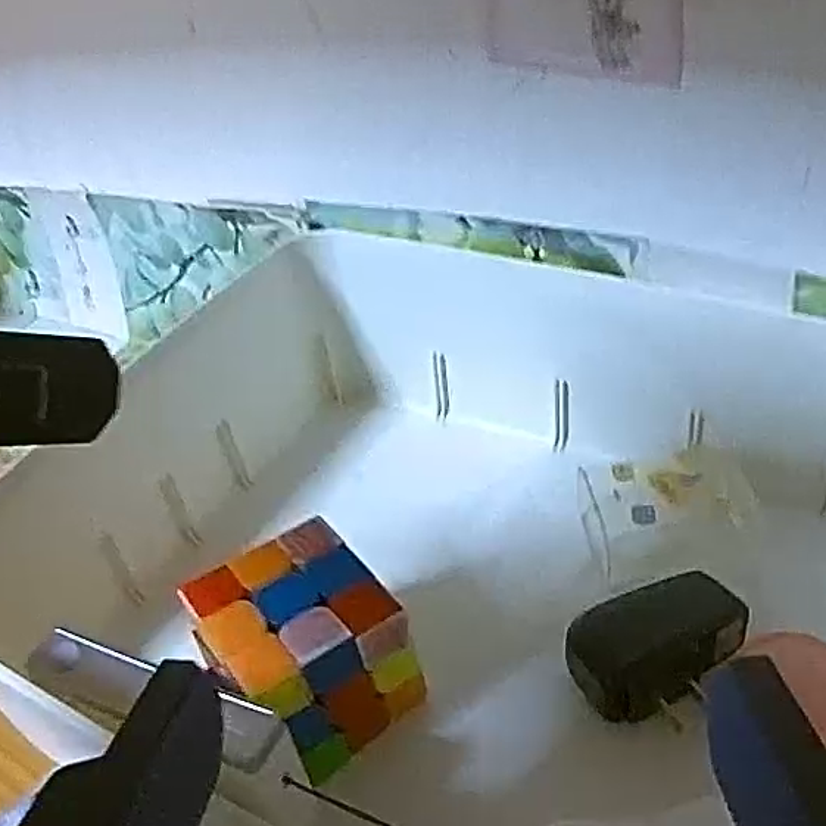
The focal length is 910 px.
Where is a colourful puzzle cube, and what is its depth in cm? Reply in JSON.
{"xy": [295, 622], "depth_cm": 26.6}
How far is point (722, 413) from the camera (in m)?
0.349
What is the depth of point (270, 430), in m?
0.405
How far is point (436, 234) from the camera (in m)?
0.373
